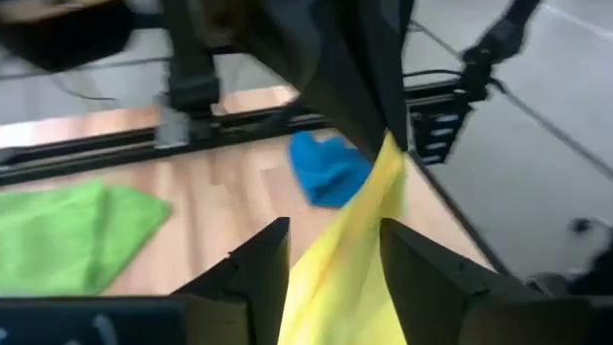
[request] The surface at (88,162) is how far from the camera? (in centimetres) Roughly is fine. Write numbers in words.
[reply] fifty-three centimetres
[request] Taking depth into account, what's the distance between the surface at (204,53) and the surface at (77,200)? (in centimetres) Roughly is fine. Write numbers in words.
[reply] twenty-nine centimetres
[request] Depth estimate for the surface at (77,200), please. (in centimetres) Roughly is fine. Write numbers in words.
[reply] forty-eight centimetres
